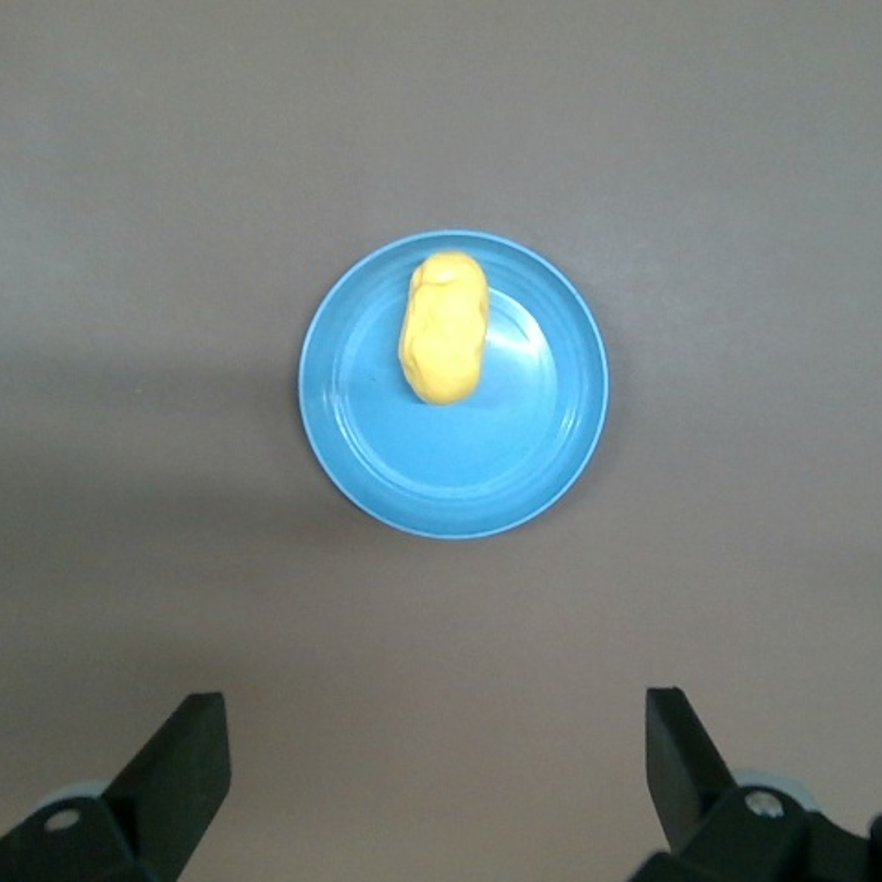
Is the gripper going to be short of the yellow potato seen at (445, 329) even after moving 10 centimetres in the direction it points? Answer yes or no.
yes
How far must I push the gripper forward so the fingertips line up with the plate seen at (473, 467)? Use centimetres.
about 31.8 centimetres
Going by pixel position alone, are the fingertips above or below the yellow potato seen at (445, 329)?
below
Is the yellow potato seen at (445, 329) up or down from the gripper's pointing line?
up
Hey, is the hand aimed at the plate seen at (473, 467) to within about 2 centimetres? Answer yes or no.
yes
